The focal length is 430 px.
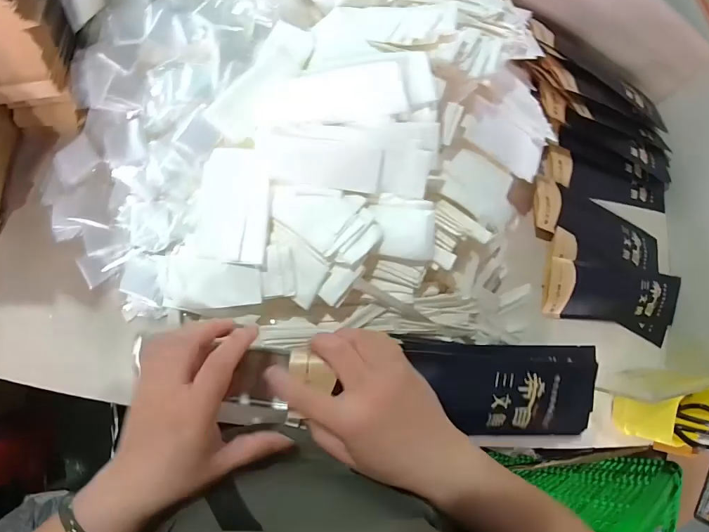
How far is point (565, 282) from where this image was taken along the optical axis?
0.482m

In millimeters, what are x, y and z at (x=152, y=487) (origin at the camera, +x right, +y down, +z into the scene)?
(-133, 151, 242)

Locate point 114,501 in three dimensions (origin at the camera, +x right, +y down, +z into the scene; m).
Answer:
(-0.164, 0.165, 0.236)

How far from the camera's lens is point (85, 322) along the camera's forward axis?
0.361 meters

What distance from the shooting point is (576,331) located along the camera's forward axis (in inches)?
19.44

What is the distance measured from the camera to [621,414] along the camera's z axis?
1.583 ft

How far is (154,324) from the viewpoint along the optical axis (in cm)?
37.8

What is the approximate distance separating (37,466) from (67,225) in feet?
2.374

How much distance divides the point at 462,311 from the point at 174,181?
0.977 feet

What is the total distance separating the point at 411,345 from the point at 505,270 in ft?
0.579

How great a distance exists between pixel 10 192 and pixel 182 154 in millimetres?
222

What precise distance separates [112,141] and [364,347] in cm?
29.3

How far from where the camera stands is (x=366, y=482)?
0.322 m

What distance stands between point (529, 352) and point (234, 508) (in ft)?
1.019

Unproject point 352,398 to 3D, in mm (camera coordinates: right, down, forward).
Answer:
(0, 92, 294)

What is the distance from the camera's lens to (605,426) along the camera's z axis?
1.598 feet

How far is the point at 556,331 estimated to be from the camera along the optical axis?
1.586 feet

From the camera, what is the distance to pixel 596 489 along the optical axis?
67.3cm
